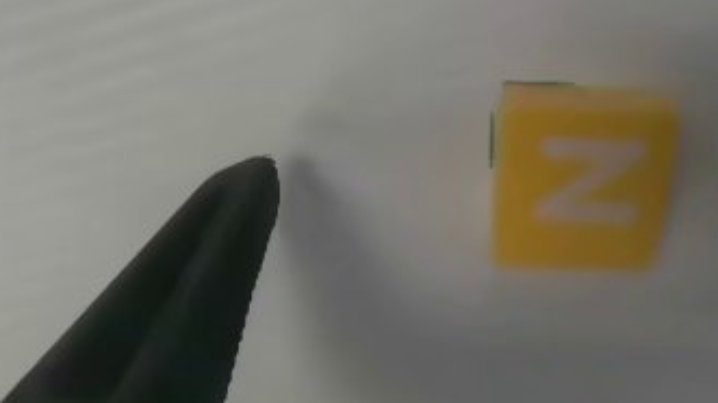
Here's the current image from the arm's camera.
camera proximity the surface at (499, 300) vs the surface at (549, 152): surface at (549, 152)
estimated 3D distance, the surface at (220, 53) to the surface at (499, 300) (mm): 71
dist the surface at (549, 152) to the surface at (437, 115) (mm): 25
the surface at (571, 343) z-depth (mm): 143
